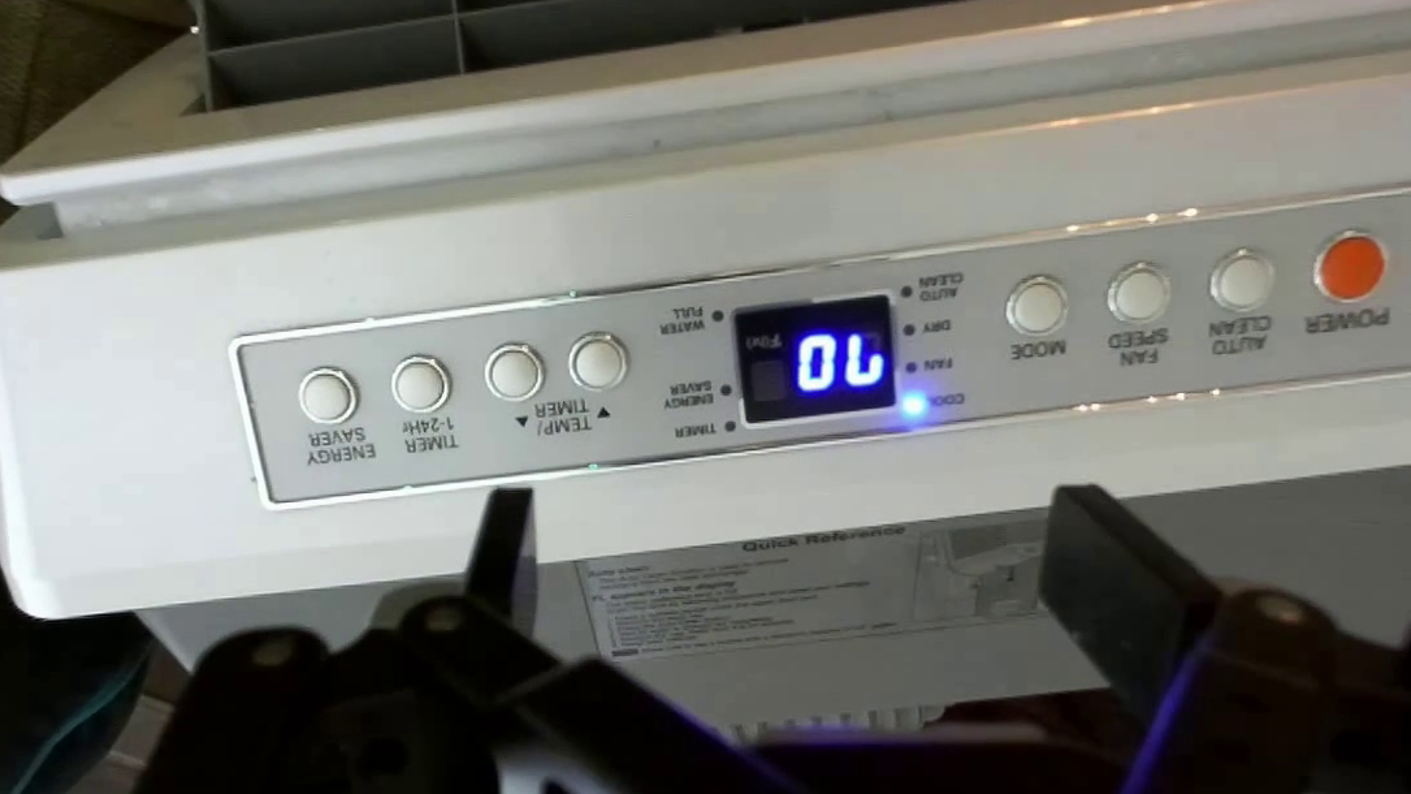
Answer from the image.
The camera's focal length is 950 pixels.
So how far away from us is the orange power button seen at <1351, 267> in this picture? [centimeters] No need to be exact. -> Approximately 24 centimeters
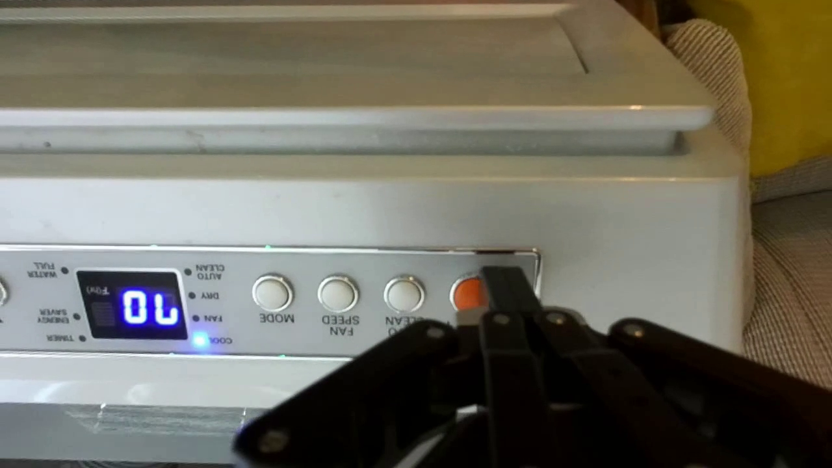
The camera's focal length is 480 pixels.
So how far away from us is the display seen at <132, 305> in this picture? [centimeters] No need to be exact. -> Approximately 19 centimeters
